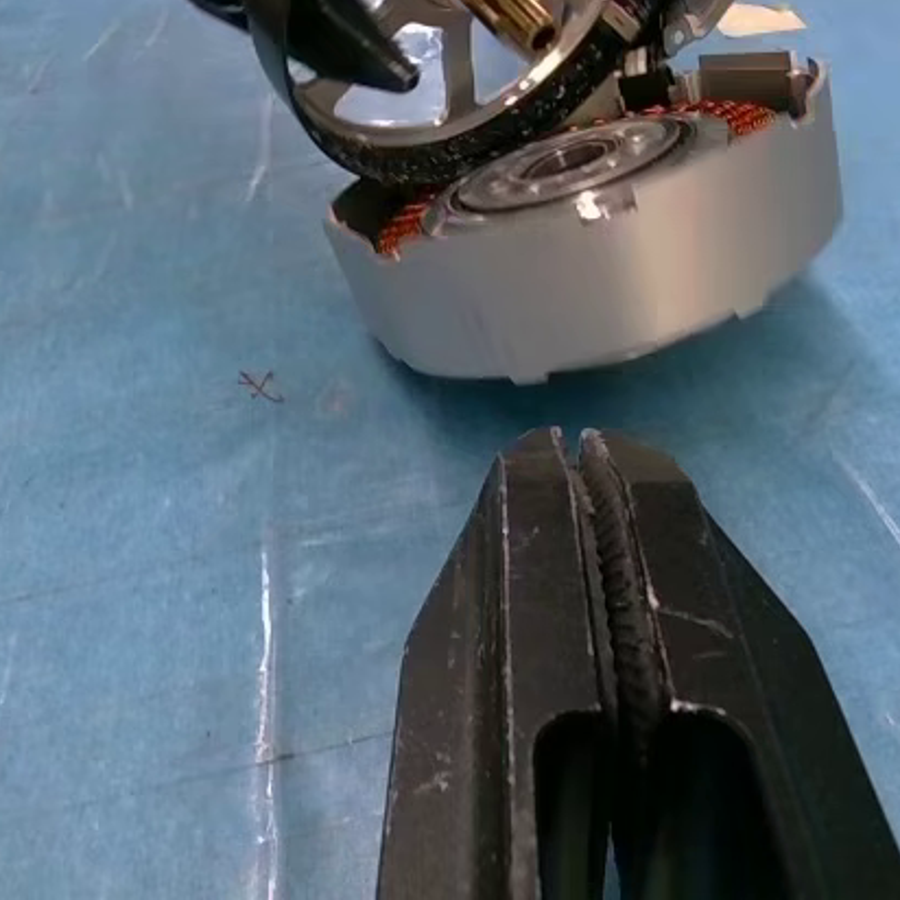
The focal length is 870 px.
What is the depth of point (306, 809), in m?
0.13
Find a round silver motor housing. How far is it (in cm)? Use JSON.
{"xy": [606, 243], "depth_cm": 12.8}
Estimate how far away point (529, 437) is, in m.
0.09
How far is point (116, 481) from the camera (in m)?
0.18
